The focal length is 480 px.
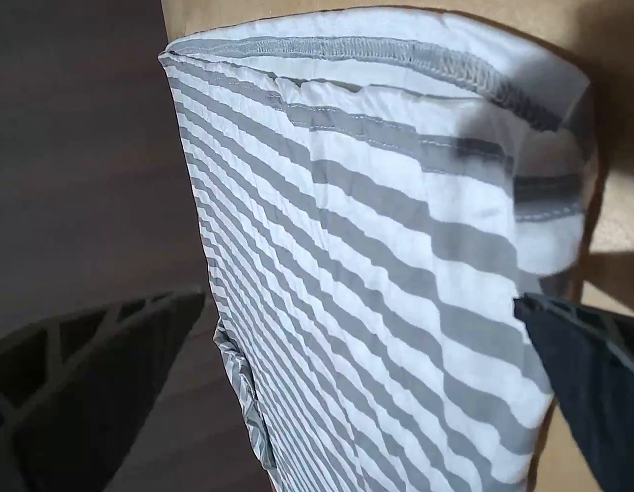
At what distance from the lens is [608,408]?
76 millimetres

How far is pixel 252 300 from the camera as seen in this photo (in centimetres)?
52.9

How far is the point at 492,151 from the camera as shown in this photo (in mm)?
133

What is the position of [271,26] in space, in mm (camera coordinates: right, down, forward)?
(-27, -120, 253)

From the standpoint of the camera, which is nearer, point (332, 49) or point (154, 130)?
point (332, 49)

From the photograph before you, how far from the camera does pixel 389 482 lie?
0.31 metres

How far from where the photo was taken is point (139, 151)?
109.9cm

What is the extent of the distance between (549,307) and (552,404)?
0.07m

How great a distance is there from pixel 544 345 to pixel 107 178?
114.0 cm

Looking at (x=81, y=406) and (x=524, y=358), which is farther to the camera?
(x=524, y=358)

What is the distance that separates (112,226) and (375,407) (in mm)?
1011

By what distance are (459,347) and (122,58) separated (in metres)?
1.05

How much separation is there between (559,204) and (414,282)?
0.10 meters

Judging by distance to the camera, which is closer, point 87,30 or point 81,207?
point 87,30

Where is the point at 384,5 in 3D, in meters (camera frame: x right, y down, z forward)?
(0.024, -0.087, 0.161)

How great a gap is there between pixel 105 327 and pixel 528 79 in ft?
0.36

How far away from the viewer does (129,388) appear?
0.09m

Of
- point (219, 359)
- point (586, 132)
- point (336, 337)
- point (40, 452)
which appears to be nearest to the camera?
point (40, 452)

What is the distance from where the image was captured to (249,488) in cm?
164.7

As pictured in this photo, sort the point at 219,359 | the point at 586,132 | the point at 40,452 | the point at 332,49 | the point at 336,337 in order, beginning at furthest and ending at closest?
1. the point at 219,359
2. the point at 336,337
3. the point at 332,49
4. the point at 586,132
5. the point at 40,452

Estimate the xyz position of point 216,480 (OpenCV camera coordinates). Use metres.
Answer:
(-0.319, 0.744, 1.569)

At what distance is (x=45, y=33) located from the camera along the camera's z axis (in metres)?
0.91

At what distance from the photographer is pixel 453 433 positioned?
0.20 m
